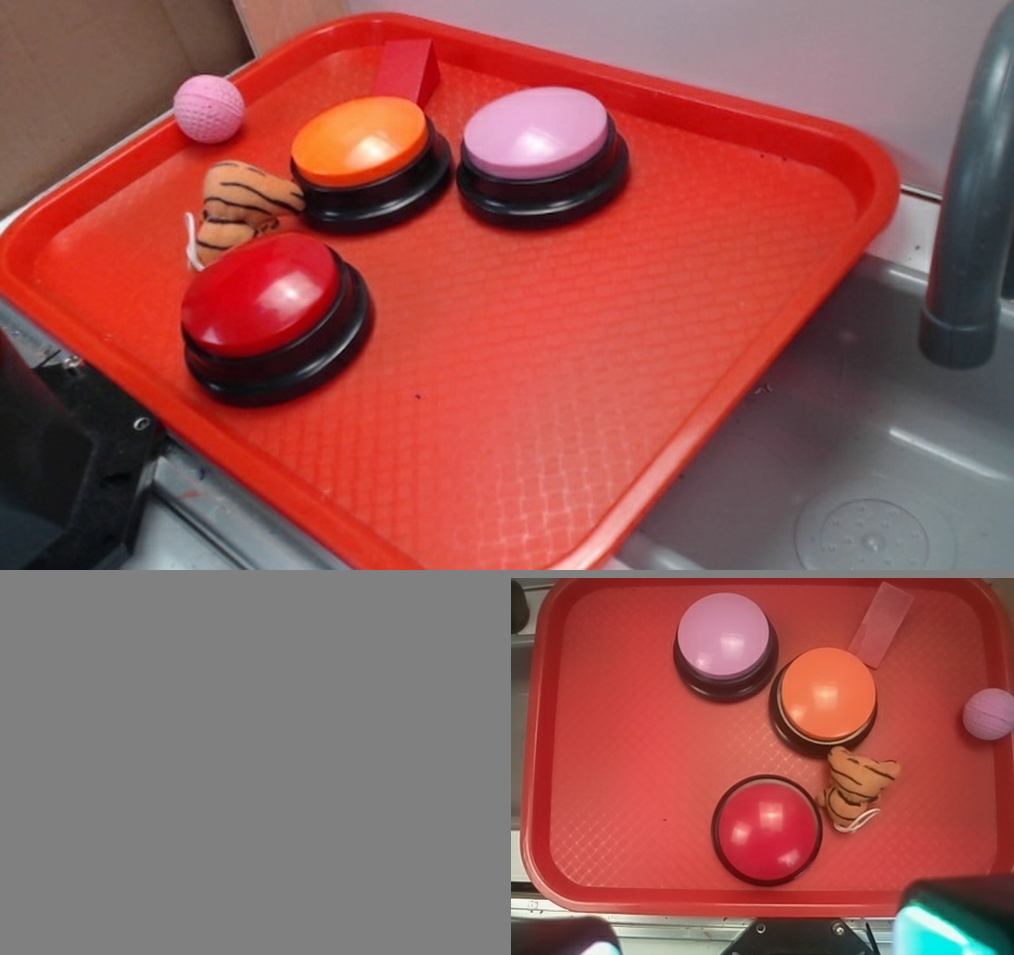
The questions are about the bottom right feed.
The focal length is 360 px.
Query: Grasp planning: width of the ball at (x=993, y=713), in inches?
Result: 1.7
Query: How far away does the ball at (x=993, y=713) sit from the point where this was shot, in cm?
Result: 27.3
